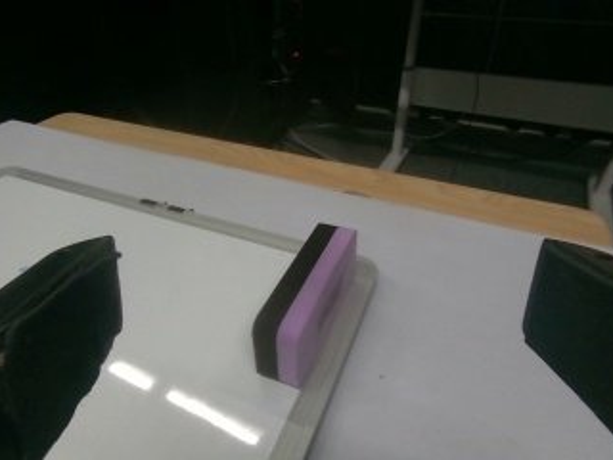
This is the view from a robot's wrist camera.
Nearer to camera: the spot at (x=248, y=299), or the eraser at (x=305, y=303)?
eraser at (x=305, y=303)

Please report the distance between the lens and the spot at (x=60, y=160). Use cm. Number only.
50.6

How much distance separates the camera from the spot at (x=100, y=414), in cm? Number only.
23.5

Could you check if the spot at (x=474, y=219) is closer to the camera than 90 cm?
Yes.

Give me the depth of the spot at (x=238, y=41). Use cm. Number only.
153.0

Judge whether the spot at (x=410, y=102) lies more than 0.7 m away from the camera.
Yes.

